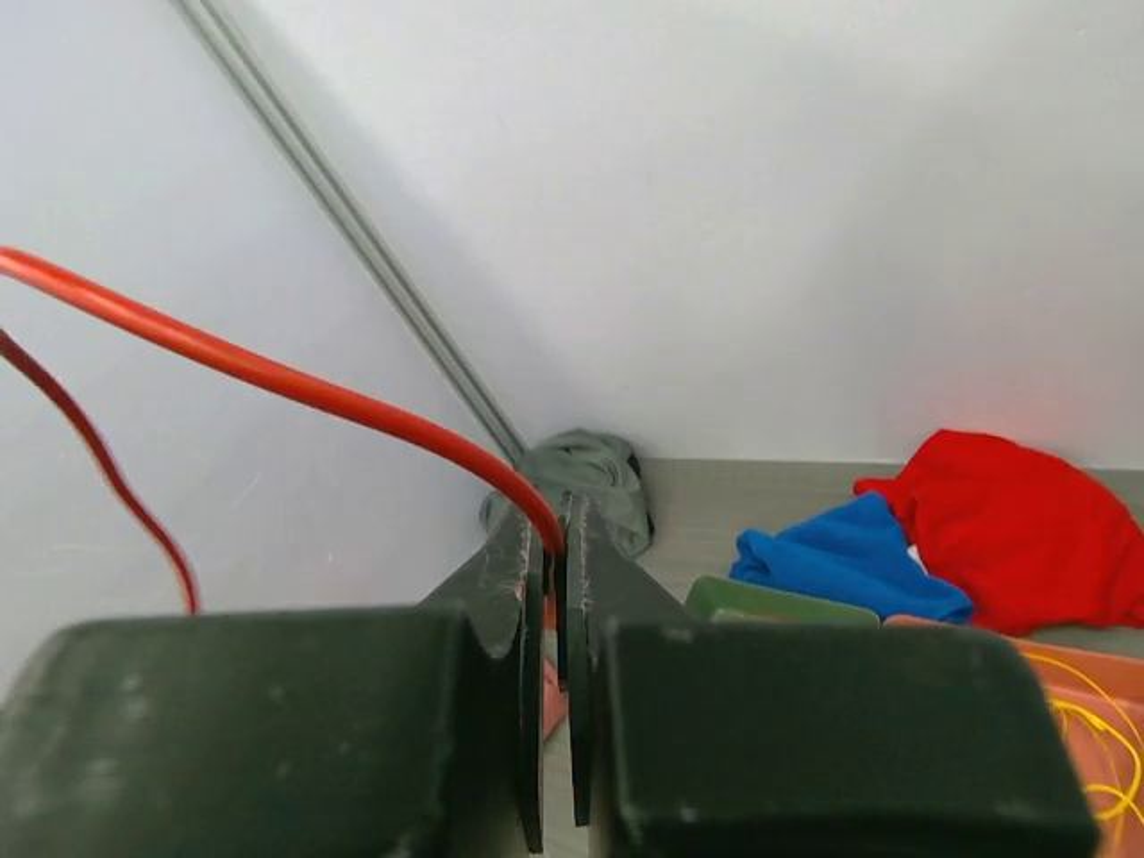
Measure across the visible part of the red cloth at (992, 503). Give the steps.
Physical size ≈ 21.7 cm
Edges: (933, 437), (1104, 626)
Size in pixels = √((1104 − 933)² + (626 − 437)²) = 255 px
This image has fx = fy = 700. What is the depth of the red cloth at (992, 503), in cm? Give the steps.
Depth = focal length × physical size / size in pixels = 700 × 21.7 / 255 = 59.6 cm
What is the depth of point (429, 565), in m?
0.954
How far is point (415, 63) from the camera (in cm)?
65.8
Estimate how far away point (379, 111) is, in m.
0.719
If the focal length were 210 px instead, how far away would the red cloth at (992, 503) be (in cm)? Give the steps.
Depth = focal length × physical size / size in pixels = 210 × 21.7 / 255 = 17.9 cm
